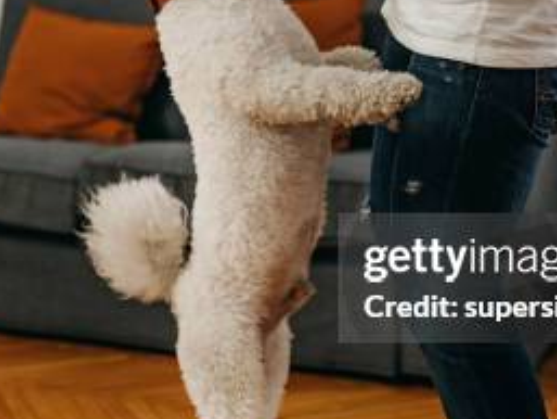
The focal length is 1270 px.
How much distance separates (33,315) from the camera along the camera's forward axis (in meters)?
2.87

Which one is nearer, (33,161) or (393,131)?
(393,131)

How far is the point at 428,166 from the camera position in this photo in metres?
1.40

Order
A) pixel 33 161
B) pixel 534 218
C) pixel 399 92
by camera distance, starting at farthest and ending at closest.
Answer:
pixel 33 161 > pixel 534 218 > pixel 399 92

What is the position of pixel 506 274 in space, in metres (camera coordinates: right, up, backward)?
(0.26, -0.07, -1.49)

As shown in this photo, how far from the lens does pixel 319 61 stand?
1496 mm

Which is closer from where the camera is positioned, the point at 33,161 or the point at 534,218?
the point at 534,218

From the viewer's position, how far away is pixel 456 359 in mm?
1480

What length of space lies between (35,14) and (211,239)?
6.66 feet

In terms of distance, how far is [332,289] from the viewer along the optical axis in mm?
2568

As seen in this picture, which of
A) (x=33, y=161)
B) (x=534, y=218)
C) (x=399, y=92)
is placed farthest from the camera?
(x=33, y=161)

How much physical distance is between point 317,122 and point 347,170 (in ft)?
3.65

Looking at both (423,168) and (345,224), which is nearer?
(423,168)

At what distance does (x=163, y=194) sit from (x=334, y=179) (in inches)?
38.1

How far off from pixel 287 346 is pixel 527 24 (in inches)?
20.6

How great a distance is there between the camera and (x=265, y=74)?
4.57 ft

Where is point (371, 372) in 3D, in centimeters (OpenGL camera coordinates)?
(19, -33, -261)

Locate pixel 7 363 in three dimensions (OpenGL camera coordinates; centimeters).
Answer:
(-58, -33, -275)

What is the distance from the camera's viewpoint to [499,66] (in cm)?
137

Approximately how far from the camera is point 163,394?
256cm

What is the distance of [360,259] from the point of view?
2.06m

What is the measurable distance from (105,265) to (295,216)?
267 millimetres

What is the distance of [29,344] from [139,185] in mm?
1403
